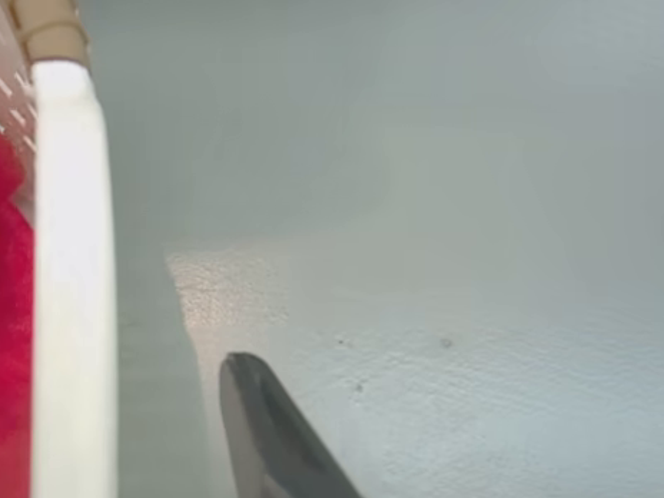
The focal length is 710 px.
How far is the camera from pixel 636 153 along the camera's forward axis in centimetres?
30.7

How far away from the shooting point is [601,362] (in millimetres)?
283

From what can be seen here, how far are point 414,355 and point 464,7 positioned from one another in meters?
0.138

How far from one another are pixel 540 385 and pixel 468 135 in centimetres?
9.7

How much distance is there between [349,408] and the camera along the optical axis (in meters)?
0.267

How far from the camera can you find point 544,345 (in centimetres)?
28.3

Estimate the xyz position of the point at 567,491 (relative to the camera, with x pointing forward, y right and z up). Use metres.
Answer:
(0.267, 0.079, -0.084)

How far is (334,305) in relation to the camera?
278 millimetres

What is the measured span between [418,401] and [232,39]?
160 mm

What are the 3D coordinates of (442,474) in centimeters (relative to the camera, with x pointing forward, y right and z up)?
(26.2, 3.8, -7.9)

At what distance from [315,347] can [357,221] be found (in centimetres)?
5.1

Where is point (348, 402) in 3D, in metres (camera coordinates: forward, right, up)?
(0.267, 0.006, -0.056)

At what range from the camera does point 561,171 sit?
0.302m

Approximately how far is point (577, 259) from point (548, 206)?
0.86 inches

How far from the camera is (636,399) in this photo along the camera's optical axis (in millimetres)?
281

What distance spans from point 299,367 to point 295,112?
101mm

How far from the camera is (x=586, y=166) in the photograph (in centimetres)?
30.3

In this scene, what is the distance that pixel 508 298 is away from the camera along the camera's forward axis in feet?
0.938
